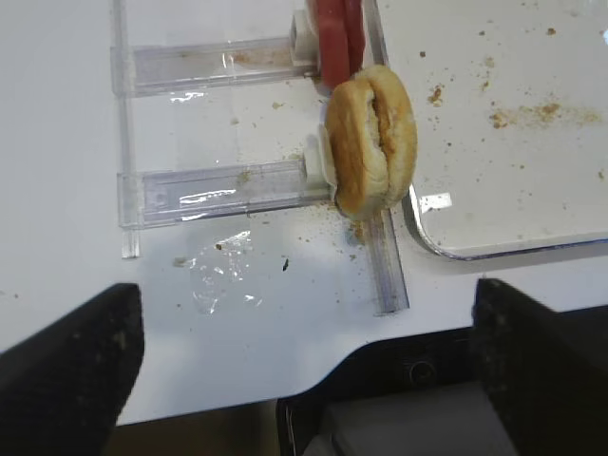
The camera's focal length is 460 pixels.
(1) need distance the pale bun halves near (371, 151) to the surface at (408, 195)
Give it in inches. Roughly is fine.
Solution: ~4 in
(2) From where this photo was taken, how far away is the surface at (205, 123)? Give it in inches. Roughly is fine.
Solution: ~14 in
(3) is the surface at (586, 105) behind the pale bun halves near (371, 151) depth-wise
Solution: yes
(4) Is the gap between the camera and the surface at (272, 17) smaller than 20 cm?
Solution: no
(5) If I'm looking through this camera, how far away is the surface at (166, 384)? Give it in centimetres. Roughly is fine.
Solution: ~30 cm
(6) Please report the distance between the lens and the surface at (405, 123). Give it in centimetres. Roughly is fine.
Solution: ~25 cm
